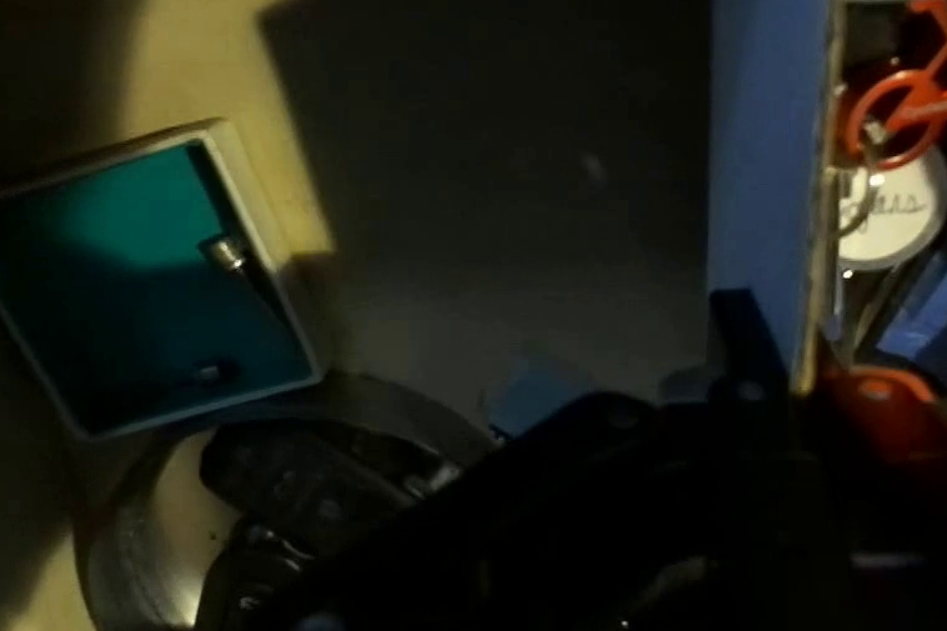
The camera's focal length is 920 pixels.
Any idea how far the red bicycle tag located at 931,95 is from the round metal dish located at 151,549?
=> approx 9.8 inches
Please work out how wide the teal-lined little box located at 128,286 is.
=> About 2.7 inches, judging by the image.
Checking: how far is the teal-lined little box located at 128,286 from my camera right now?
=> Close to 9.4 inches.
